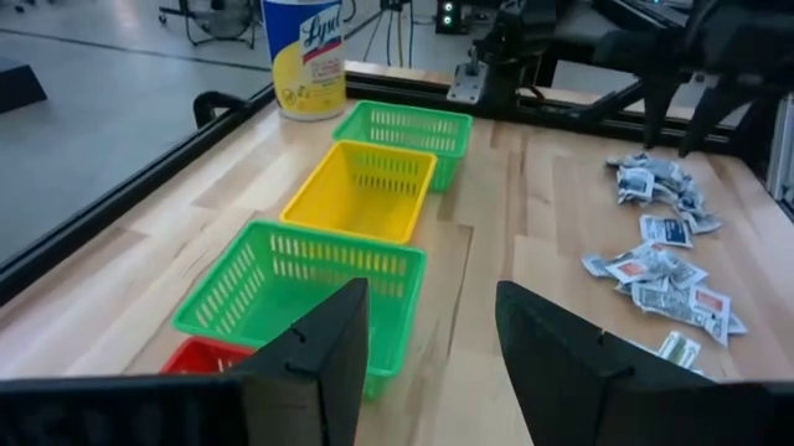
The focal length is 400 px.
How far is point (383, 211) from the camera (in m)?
0.445
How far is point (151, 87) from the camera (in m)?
2.846
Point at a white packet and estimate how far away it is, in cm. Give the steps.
Location: (665, 231)
Edges: (641, 227), (689, 233)
Size in pixels = √((689 - 641)² + (233 - 227)²) = 48 px
True size ≈ 5.1 cm
Depth = focal length × true size / size in pixels = 400 × 5.1 / 48 = 42.5 cm
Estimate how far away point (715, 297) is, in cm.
36.0
